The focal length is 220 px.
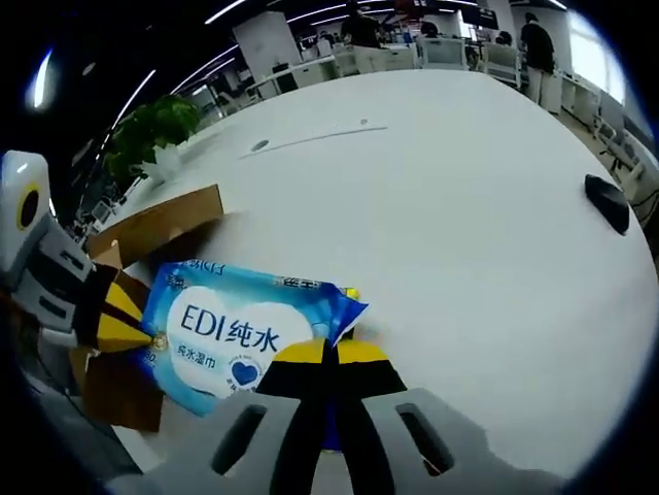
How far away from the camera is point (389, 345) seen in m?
0.125

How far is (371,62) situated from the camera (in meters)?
1.795

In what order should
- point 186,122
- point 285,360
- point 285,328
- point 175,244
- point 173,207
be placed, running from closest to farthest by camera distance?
point 285,360
point 285,328
point 173,207
point 175,244
point 186,122

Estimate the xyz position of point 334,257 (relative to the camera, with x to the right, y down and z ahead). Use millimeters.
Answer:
(3, 11, 179)

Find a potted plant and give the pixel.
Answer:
(149, 134)

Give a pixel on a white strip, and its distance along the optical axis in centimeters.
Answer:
(308, 137), 34.6 centimeters

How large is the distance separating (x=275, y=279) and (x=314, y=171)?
0.177 meters

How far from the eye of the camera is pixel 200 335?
0.380 feet

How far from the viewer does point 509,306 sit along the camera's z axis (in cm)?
10.9

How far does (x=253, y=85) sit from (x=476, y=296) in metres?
3.893

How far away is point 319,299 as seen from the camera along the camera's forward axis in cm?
12.5

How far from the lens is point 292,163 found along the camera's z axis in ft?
0.989

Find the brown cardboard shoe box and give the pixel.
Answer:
[154, 222]

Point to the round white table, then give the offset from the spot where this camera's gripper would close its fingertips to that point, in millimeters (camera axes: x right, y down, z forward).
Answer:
(464, 237), offset (98, -60, 25)

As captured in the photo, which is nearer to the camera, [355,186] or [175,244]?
[355,186]

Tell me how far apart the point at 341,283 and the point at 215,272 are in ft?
0.311

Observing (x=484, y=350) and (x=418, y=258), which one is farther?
(x=418, y=258)

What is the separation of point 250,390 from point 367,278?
111mm

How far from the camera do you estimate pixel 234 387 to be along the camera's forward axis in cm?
9.9

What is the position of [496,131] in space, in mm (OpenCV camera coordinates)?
(259, -174, 230)

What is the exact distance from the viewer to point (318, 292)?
0.128m

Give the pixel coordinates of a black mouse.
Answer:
[608, 203]
